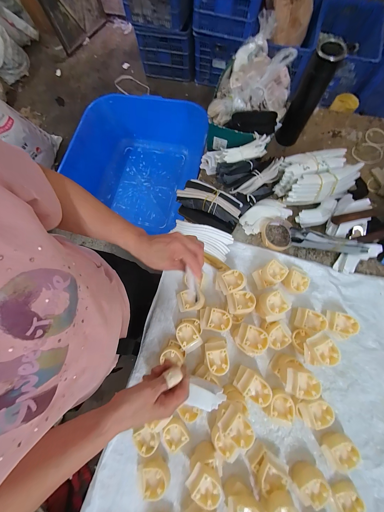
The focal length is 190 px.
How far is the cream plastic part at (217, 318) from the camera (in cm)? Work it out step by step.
Opposite edges: (200, 319), (231, 319)
Physical size ≈ 7.3 cm
Apparent size = 231 − 200 = 31 px
Depth = focal length × physical size ÷ apparent size = 190 × 7.3 ÷ 31 = 44.7 cm
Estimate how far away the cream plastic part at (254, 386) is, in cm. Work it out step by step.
Opposite edges: (236, 374), (271, 401)
Physical size ≈ 9.2 cm
Apparent size = √((271 − 236)² + (401 − 374)²) = 44 px
Depth = focal length × physical size ÷ apparent size = 190 × 9.2 ÷ 44 = 39.7 cm
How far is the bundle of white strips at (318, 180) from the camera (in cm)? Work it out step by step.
Opposite edges: (275, 185), (361, 168)
Physical size ≈ 24.3 cm
Apparent size = √((361 − 275)² + (185 − 168)²) = 88 px
Depth = focal length × physical size ÷ apparent size = 190 × 24.3 ÷ 88 = 52.5 cm
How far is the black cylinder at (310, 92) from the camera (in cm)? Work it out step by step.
Opposite edges: (338, 38), (278, 143)
Physical size ≈ 31.3 cm
Apparent size = √((338 − 278)² + (143 − 38)²) = 121 px
Depth = focal length × physical size ÷ apparent size = 190 × 31.3 ÷ 121 = 49.1 cm
